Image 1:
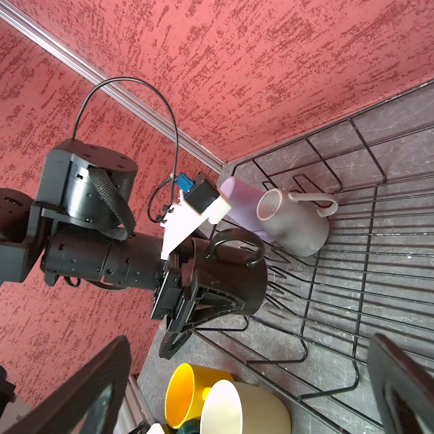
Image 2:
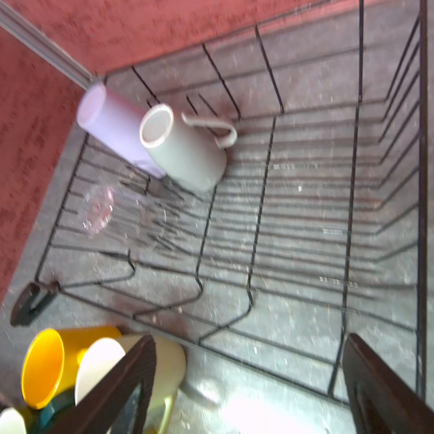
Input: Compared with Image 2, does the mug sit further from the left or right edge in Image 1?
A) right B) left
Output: B
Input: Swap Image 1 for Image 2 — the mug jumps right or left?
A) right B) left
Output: B
